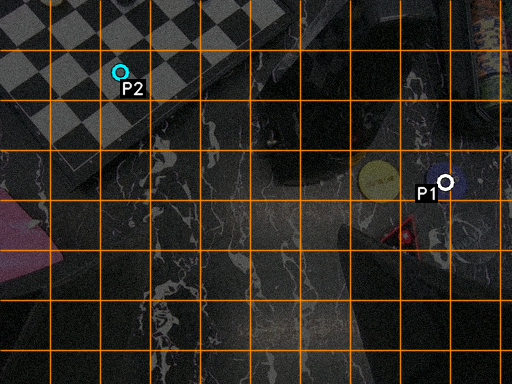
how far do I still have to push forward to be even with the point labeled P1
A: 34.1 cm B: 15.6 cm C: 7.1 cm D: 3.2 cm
B
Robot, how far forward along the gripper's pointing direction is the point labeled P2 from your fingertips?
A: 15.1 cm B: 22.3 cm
B
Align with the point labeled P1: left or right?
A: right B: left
A
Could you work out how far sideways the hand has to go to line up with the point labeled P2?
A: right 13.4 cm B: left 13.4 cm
B
